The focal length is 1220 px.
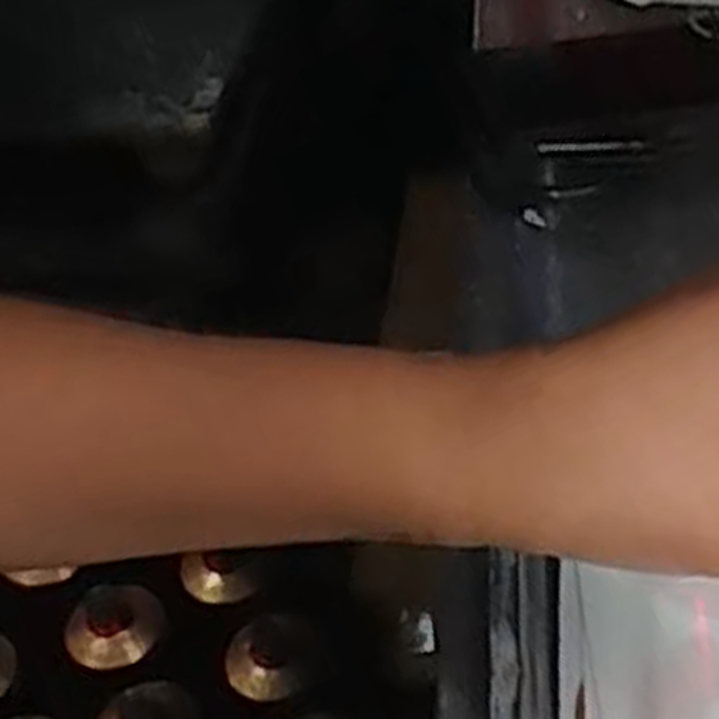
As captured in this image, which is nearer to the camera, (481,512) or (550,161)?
(481,512)

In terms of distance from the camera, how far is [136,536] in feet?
1.02

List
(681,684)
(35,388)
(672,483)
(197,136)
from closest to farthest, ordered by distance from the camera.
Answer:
(672,483) < (35,388) < (681,684) < (197,136)

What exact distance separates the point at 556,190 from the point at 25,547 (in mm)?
365

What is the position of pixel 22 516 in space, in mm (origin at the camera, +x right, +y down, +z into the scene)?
(-86, 40, 320)

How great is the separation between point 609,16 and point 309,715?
1.724 feet

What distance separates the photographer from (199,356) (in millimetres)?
287

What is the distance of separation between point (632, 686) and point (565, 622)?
0.03 metres

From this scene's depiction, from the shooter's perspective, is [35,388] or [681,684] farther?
[681,684]

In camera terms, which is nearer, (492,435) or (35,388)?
(492,435)

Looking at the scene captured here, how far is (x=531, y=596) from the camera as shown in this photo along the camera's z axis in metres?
0.42

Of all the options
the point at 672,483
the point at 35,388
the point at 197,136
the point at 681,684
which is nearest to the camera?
the point at 672,483

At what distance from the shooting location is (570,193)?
0.61 m

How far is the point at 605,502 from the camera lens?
0.782 feet

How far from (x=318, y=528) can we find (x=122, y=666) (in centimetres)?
70.4

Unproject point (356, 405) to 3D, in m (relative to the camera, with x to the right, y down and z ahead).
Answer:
(-0.001, 0.010, 0.255)

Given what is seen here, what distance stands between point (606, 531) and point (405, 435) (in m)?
0.04

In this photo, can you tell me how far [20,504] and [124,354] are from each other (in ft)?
0.18

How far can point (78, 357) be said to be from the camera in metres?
0.29

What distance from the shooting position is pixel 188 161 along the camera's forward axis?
1.42 m

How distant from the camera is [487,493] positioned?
244 mm

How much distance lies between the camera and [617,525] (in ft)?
0.79

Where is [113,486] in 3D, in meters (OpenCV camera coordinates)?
(-0.060, 0.031, 0.304)
